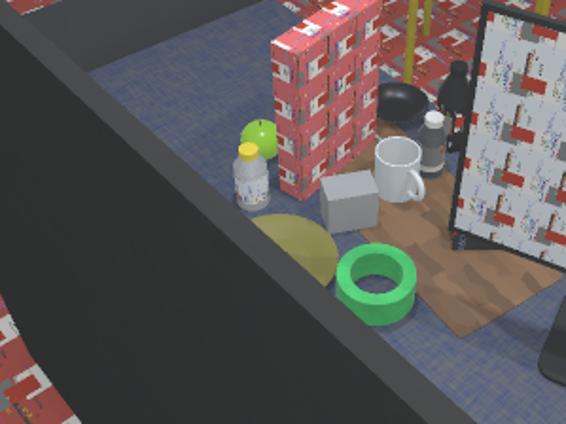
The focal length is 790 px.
For the log: distance between the box at <326, 89> and the bottle at <432, 144> in metres? Roughly is fine. Return JSON.
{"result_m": 0.2}

I'm wondering how far the mug at <394, 176> is from the bowl at <400, 103>. In metres, please. Roughly is fine. Return JSON.
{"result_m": 0.3}

Is the mug at <394, 176> at less than 2 metres from the camera? Return JSON.
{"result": true}

Which is the closer of the two, the bowl at <400, 103> or the box at <326, 89>? Return JSON.
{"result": "box"}

Distance between the spot at <371, 86> and the spot at <309, 194> please
In metres, please. Roughly is fine. Return JSON.
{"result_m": 0.2}

From the camera, how far is the bottle at <432, 144> in metres? Roughly is fine. Return JSON.
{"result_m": 1.3}

